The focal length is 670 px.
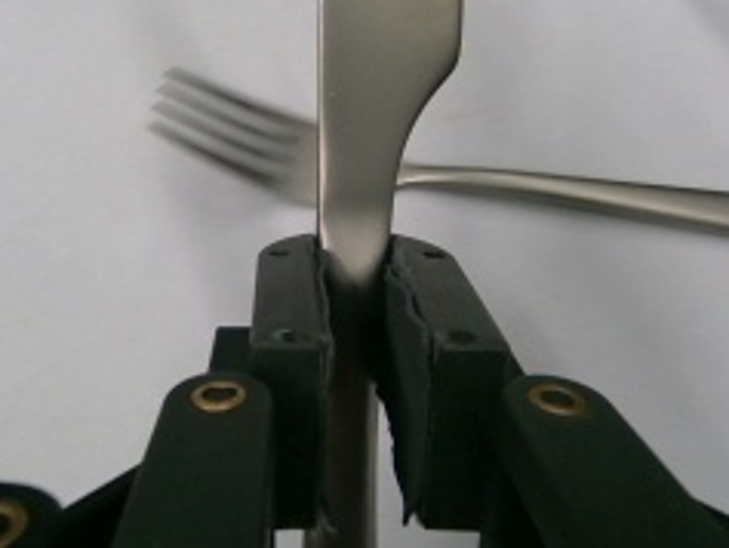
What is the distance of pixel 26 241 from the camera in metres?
0.174

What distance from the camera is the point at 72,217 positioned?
176 mm

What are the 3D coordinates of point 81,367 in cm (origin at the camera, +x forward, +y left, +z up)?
(16.3, 7.1, -2.4)

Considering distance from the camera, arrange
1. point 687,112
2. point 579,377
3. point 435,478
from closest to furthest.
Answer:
point 435,478 < point 579,377 < point 687,112

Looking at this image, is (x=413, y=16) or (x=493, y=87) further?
(x=493, y=87)

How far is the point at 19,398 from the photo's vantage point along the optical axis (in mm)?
160

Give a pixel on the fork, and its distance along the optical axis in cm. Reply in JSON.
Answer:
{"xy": [616, 192], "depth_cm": 17.3}

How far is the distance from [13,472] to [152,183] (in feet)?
0.268

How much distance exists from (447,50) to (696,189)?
109mm

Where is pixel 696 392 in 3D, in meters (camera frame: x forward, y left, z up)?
(0.159, -0.073, -0.026)

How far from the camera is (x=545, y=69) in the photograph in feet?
0.618

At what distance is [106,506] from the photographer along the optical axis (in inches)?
2.44

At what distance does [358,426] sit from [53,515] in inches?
1.85

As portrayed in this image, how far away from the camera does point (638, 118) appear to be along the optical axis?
183 millimetres

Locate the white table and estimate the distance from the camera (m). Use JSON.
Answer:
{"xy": [59, 180], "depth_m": 0.180}

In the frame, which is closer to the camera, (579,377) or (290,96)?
(579,377)

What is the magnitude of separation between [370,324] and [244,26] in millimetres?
134

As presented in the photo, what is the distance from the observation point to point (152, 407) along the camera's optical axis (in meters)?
0.159

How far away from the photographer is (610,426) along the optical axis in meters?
0.068

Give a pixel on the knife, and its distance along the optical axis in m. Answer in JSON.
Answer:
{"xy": [386, 41], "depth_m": 0.089}
